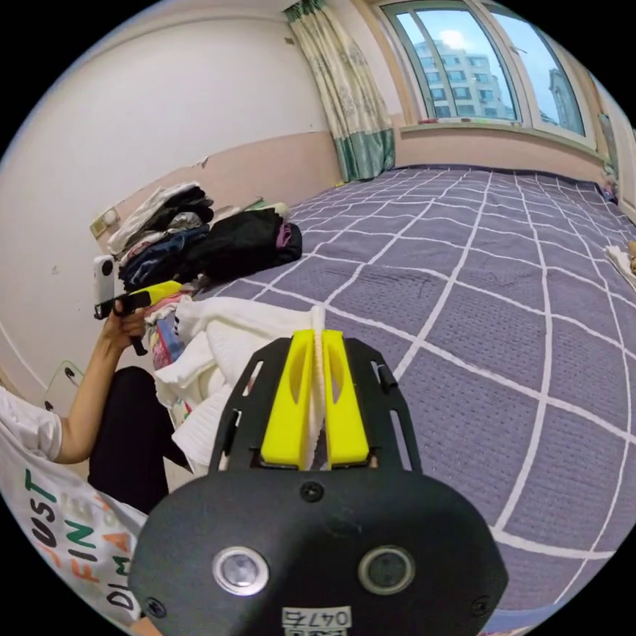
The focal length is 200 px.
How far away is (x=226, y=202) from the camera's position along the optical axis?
1150mm

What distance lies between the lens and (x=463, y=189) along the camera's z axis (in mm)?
732

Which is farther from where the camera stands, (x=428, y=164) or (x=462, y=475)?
(x=428, y=164)

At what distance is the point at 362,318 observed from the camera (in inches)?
12.53

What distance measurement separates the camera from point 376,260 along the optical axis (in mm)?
440

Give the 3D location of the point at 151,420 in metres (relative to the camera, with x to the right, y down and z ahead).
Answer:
(-0.364, 0.212, 0.323)

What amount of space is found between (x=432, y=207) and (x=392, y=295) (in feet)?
1.75

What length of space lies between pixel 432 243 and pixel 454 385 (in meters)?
0.37

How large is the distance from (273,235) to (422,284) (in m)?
0.44

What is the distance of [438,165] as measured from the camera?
1.24m

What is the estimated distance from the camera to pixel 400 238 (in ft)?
1.61

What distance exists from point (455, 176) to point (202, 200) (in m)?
1.47

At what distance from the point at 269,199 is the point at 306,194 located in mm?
353

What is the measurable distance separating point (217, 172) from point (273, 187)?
422mm

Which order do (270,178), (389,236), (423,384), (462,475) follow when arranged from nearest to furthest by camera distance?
(462,475)
(423,384)
(389,236)
(270,178)

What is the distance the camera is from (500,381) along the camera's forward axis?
175 mm

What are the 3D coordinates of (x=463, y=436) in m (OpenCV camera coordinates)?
(0.145, 0.116, 0.152)

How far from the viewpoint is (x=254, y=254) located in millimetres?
567

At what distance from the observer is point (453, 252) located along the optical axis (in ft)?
1.26

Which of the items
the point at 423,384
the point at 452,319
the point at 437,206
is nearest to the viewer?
the point at 423,384

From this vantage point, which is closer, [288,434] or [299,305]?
[288,434]

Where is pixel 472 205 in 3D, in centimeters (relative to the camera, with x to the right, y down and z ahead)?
(57.0, -43.8, 57.8)

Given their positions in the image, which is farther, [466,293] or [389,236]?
[389,236]
